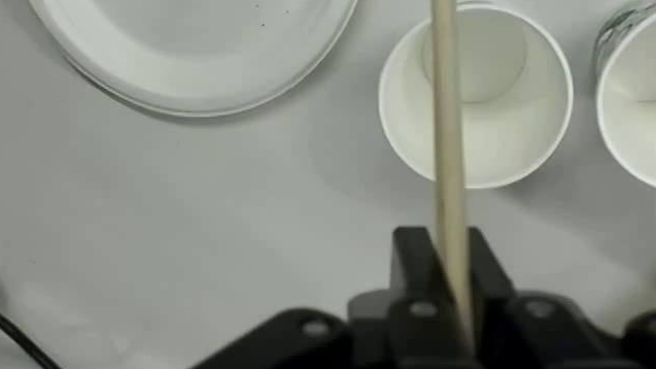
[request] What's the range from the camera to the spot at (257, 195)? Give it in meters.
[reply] I'd say 0.520 m.
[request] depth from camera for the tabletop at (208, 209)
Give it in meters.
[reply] Looks like 0.531 m.
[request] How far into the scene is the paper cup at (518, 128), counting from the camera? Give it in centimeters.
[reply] 41.0 cm from the camera.
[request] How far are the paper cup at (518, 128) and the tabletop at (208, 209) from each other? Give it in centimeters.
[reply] Estimated: 22.7 cm.
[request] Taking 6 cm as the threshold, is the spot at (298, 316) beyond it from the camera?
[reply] Yes.
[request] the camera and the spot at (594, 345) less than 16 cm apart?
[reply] Yes.
